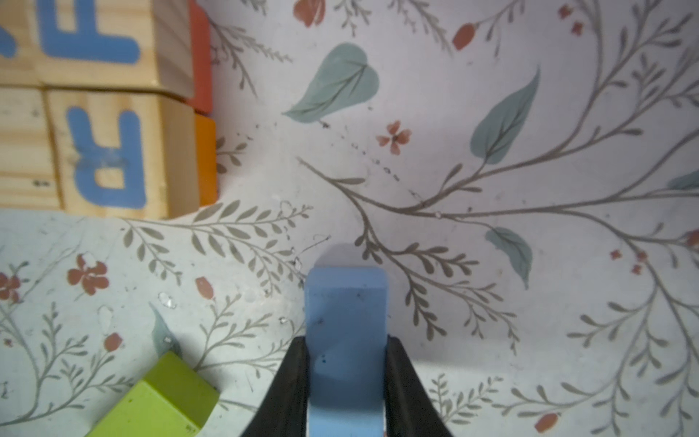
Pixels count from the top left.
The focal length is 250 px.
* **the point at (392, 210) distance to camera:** 0.093 metres.
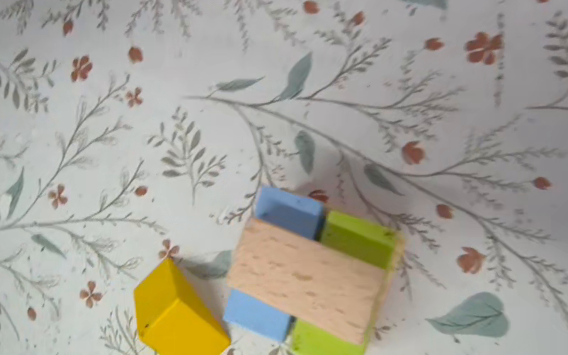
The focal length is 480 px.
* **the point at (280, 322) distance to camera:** 0.204 metres.
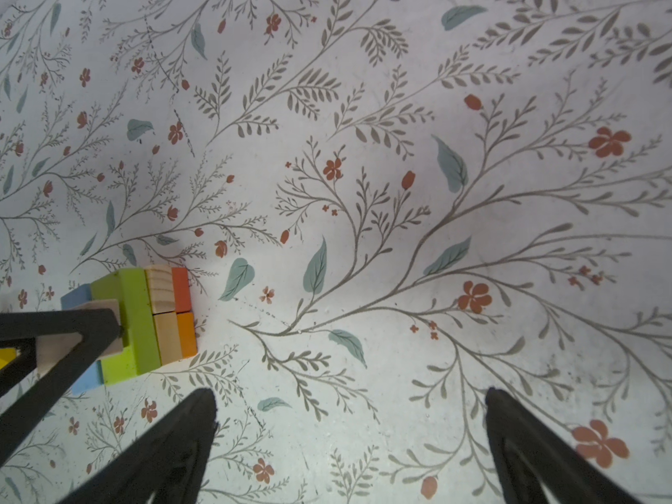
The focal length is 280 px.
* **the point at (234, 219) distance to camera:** 0.203 metres.
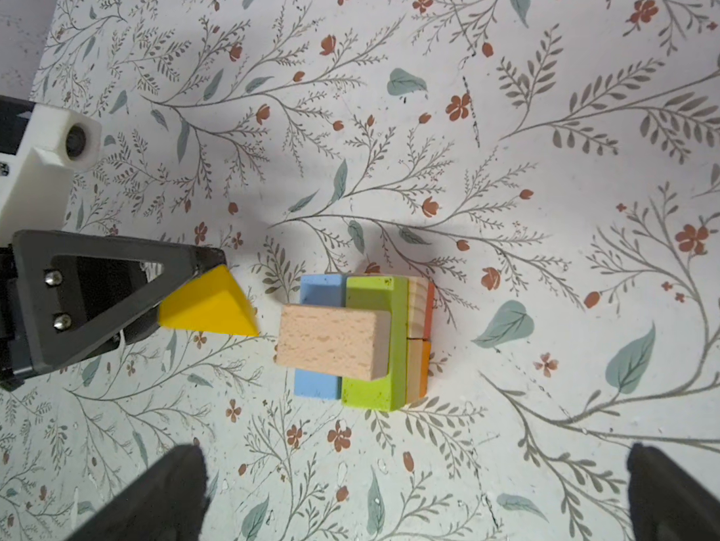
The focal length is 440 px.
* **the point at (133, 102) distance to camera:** 0.471 metres.
